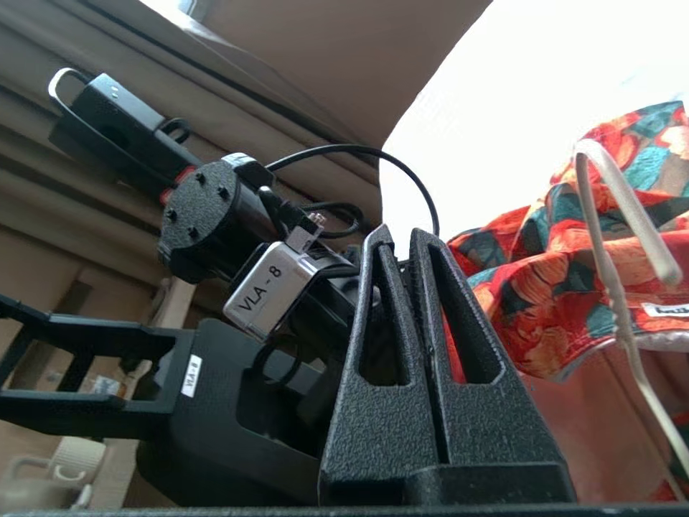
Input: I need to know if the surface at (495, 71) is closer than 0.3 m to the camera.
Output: No
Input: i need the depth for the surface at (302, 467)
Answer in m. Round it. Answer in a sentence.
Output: Measured from the camera, the surface at (302, 467) is 0.42 m away.
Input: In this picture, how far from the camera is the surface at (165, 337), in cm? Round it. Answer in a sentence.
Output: The camera is separated from the surface at (165, 337) by 42 cm.
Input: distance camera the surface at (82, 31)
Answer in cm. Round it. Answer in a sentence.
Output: The z-distance from the camera to the surface at (82, 31) is 147 cm.
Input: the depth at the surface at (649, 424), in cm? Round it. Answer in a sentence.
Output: The camera is separated from the surface at (649, 424) by 24 cm.
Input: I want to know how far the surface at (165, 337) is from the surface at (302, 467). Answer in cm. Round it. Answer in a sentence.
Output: The straight-line distance between the surface at (165, 337) and the surface at (302, 467) is 17 cm.
